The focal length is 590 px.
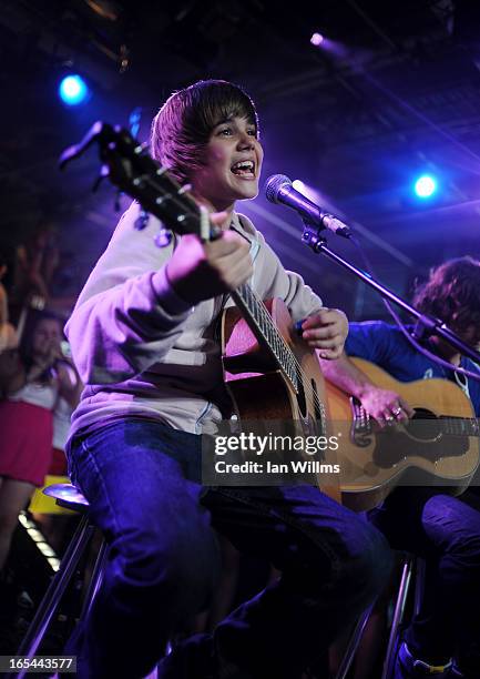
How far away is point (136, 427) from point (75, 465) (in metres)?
0.23

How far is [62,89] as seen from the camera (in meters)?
6.50

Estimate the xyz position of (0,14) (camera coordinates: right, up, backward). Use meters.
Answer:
(-2.41, 3.26, -5.89)

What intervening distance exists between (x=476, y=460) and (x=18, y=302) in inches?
264

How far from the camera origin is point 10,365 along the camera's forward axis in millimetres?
4578

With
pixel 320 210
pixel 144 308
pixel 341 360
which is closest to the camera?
pixel 144 308

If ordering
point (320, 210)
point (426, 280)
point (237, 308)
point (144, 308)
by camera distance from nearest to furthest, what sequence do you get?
point (144, 308) → point (237, 308) → point (320, 210) → point (426, 280)

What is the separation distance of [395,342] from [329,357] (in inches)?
40.8

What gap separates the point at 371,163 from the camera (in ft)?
26.4

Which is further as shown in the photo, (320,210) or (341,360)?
(341,360)

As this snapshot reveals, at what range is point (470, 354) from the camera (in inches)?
82.0

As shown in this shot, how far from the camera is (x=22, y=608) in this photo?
340 cm

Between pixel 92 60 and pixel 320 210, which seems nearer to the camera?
pixel 320 210

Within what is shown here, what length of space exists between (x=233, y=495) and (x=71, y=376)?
3.87m

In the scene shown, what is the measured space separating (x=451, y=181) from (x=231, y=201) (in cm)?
370

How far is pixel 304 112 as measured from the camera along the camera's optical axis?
7125 millimetres

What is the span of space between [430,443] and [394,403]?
27cm

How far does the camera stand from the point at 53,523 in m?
4.30

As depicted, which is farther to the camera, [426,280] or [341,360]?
[426,280]

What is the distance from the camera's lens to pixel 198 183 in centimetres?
203

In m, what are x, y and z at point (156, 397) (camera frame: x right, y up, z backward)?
(-0.25, -0.17, -1.76)

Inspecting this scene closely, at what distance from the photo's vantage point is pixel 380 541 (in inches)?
68.4

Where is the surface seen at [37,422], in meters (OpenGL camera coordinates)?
(-1.57, -0.64, -4.52)
